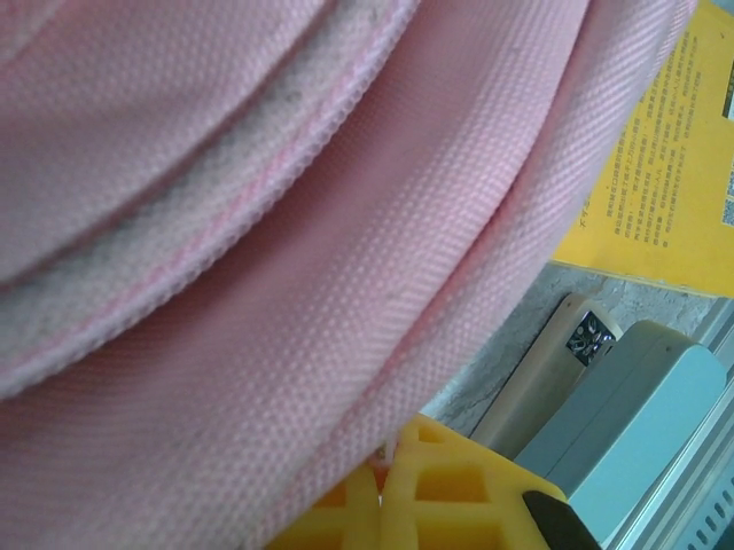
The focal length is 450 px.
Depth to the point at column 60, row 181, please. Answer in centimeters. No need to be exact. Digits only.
5

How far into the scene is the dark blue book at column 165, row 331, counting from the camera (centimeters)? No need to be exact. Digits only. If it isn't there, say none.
none

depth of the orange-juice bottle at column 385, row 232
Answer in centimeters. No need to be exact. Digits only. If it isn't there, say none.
none

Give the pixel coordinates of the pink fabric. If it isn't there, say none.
column 286, row 229

